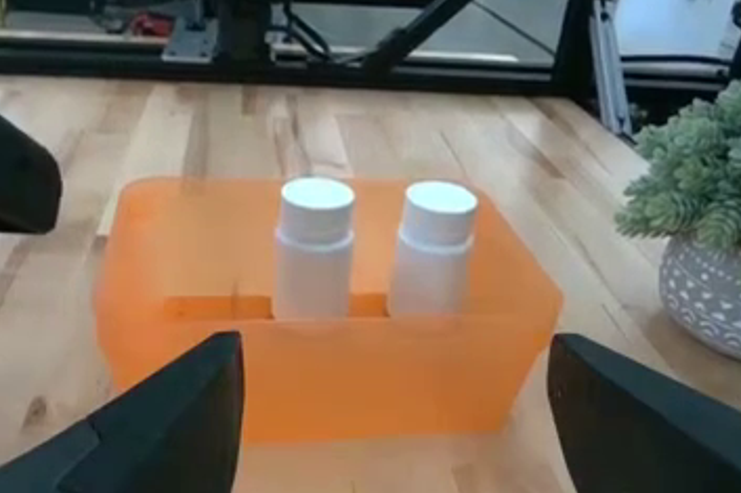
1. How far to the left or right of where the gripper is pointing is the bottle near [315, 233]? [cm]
2.1 left
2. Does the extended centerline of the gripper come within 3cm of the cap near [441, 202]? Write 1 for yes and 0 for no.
0
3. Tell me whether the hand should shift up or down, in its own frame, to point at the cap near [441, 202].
down
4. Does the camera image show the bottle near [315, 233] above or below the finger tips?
above
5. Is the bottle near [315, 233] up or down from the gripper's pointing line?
down
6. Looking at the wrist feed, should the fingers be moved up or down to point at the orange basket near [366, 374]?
down
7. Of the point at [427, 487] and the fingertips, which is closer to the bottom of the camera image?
the point at [427, 487]
